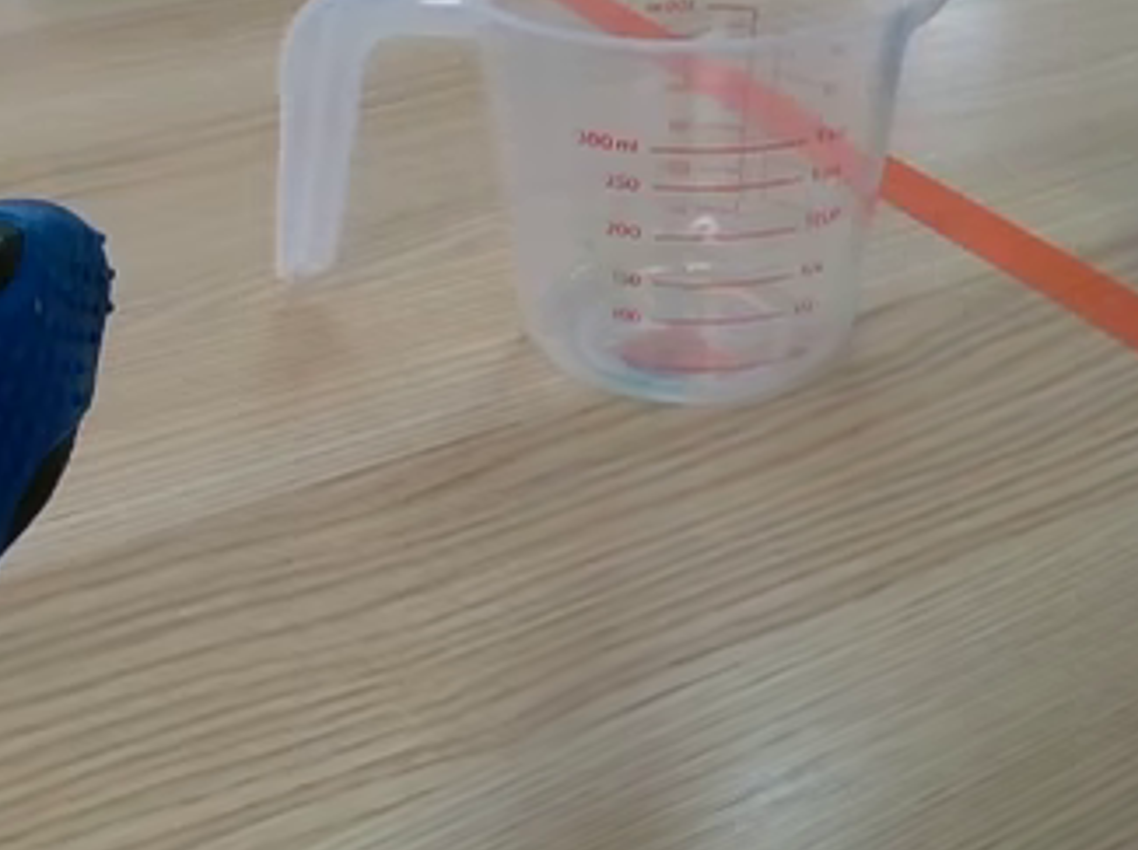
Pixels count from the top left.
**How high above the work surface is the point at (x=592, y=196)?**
5.4 cm

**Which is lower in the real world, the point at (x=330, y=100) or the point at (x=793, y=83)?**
the point at (x=330, y=100)

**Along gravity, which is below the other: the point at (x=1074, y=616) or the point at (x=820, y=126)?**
the point at (x=1074, y=616)

